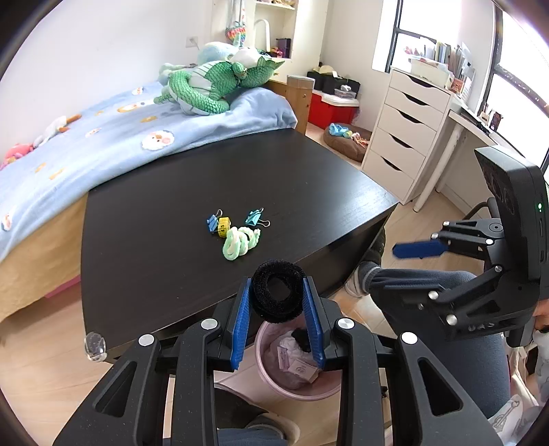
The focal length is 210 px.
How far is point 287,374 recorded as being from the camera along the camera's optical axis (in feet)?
1.485

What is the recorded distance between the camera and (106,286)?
0.702 feet

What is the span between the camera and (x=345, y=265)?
0.516 m

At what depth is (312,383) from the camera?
433 millimetres

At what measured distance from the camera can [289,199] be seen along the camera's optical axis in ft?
1.177

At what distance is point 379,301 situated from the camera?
0.418m

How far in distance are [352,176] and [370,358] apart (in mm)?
429

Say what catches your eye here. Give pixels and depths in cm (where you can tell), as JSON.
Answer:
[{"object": "toy dragon", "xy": [213, 85], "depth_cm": 48.5}, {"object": "table", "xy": [171, 247], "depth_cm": 27.1}, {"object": "black hair tie", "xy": [279, 295]}]

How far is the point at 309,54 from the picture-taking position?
1.296 metres

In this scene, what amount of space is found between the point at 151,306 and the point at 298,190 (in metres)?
0.301

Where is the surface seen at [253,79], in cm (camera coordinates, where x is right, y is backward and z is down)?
(-7.6, -55.0, -49.4)

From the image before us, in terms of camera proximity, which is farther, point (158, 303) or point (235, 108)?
point (235, 108)

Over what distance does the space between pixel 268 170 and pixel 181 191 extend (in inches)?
6.88

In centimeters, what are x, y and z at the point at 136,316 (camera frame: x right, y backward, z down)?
(-16.9, -19.9, 10.1)

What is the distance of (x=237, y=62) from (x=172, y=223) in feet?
1.676

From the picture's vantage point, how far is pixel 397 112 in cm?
81.0

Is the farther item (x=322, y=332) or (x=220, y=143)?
(x=220, y=143)

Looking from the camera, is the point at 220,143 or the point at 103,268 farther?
the point at 220,143
